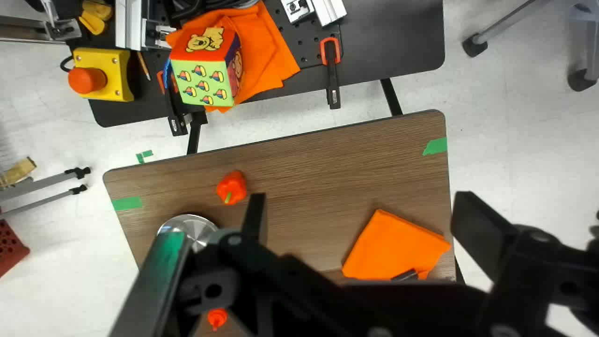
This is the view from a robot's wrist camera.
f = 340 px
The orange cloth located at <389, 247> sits 65.6 centimeters from the camera.
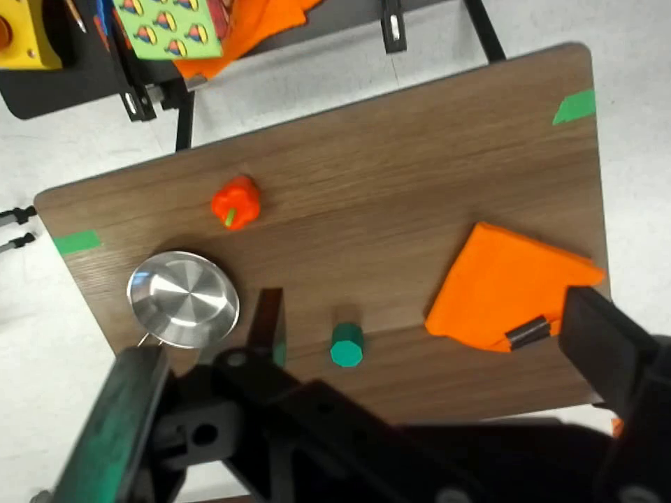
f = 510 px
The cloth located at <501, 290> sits 60.2 centimeters from the camera.
